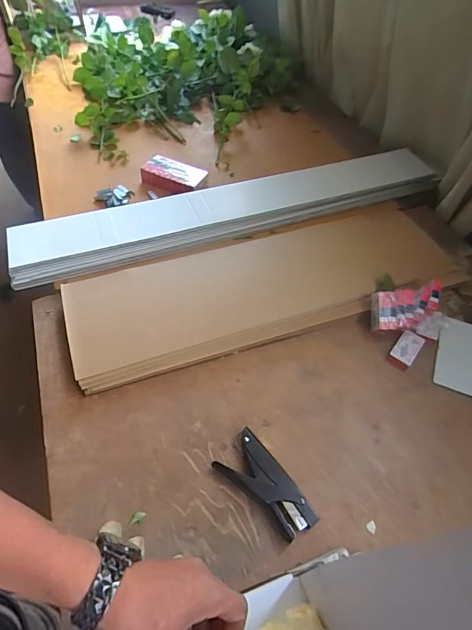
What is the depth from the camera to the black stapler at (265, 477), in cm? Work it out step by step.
Edge pixels: (239, 438), (318, 518)
Real size parallel to the image plane ≈ 15.7 cm
Apparent size = √((318 − 239)² + (518 − 438)²) = 112 px
Focal length ≈ 390 px
Depth = focal length × real size / apparent size = 390 × 15.7 / 112 = 54.7 cm
